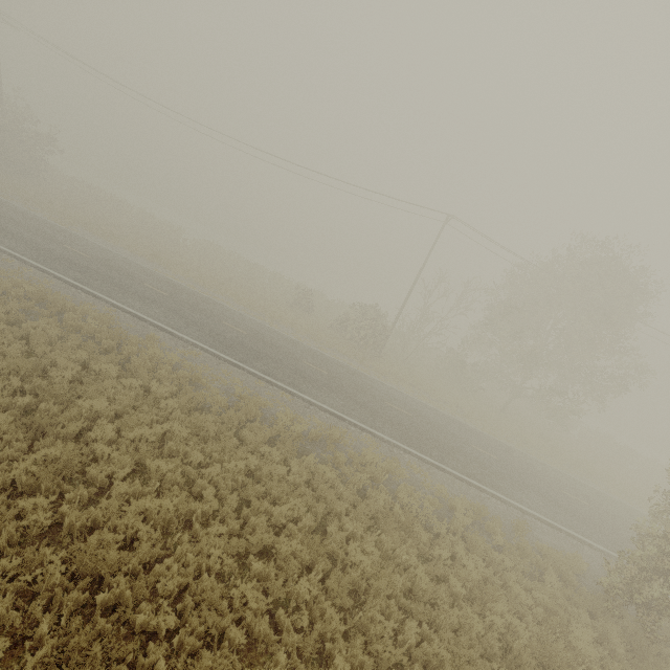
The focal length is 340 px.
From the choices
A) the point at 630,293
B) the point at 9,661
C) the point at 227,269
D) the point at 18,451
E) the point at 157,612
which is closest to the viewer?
the point at 9,661

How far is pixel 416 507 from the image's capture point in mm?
10477

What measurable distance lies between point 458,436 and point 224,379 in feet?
41.3

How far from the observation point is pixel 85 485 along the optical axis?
23.5 ft

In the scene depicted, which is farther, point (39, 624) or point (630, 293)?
point (630, 293)

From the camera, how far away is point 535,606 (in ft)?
30.5

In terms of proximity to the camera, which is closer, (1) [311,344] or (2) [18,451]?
(2) [18,451]

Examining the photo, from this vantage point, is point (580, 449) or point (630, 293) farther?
point (580, 449)

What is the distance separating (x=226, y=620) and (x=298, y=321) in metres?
20.9

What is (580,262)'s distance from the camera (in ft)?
73.8

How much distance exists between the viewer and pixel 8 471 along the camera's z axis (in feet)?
21.7

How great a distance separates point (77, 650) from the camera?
4590 mm

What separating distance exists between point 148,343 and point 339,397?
8.58 metres

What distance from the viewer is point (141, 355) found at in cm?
1198

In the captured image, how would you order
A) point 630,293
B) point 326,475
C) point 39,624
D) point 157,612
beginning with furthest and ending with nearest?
point 630,293
point 326,475
point 157,612
point 39,624

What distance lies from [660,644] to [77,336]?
20.0 metres

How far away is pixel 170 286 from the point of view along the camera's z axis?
67.2 ft

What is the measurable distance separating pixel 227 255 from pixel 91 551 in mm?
33605

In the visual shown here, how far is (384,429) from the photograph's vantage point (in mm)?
15094

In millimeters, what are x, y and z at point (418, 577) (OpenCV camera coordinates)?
(1978, 5759, 7961)

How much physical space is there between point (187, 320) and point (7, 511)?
11.4 meters
